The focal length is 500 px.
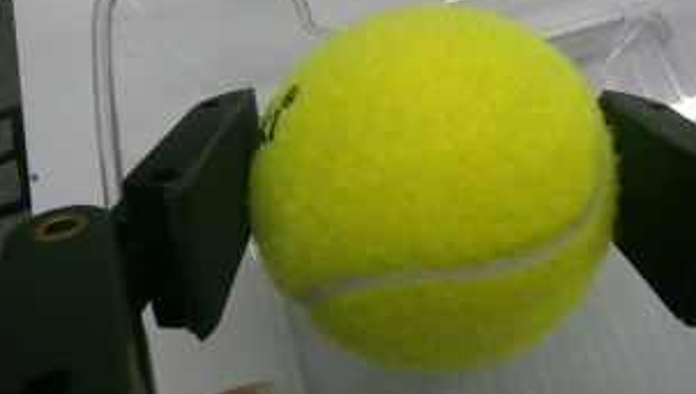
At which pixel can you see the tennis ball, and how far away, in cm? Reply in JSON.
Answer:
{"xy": [429, 187], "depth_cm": 7.7}

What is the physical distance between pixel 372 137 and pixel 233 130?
30 mm

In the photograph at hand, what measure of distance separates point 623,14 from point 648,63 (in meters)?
0.02

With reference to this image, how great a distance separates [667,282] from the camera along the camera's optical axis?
0.274 feet

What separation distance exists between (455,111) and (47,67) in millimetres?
176

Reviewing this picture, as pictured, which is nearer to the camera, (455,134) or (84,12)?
(455,134)

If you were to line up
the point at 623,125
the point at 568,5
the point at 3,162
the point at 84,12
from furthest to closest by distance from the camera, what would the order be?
the point at 3,162, the point at 84,12, the point at 568,5, the point at 623,125

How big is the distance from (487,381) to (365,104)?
0.316ft

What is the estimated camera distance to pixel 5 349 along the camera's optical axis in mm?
59

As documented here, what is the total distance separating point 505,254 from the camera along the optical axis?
7.8 centimetres

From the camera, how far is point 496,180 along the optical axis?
3.02 inches

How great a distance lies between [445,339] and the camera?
8.5cm

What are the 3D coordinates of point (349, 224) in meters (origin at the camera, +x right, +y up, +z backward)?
(0.000, -0.004, -0.082)

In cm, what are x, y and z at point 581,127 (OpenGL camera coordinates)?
(4.0, 1.2, -8.2)

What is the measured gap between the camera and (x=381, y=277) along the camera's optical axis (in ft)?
0.27

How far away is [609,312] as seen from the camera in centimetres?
14.0

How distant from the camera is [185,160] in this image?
83 millimetres

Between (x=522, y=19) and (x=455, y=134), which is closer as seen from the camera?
(x=455, y=134)
